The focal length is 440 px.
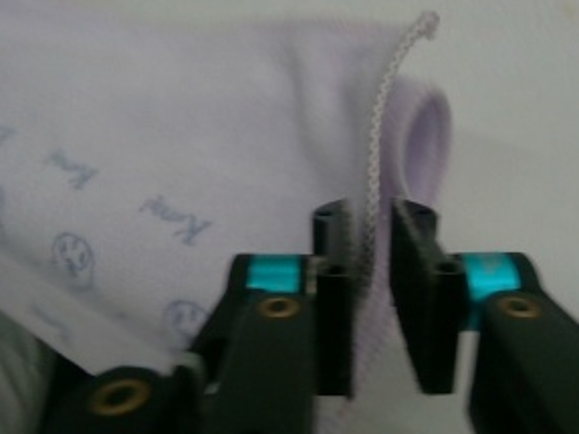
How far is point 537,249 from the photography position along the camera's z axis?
0.13 m

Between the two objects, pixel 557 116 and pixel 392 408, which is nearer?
pixel 392 408

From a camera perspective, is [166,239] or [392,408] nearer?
[392,408]

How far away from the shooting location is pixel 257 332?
6.4cm

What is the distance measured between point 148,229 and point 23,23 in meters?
0.15

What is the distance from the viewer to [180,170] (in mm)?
158

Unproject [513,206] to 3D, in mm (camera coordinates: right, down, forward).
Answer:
(74, -3, 139)

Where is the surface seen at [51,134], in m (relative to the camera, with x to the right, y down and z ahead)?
(-0.095, -0.033, 0.184)

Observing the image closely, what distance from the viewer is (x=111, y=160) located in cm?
17.0

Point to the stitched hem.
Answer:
(382,112)

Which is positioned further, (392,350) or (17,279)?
(17,279)

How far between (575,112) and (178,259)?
0.15 meters

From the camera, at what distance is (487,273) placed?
73mm

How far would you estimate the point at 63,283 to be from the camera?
0.493 feet

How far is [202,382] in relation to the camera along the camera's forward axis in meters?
0.06

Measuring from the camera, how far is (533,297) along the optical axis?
67 mm

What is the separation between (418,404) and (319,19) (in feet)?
0.59

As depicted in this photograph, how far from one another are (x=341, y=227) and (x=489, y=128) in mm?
100
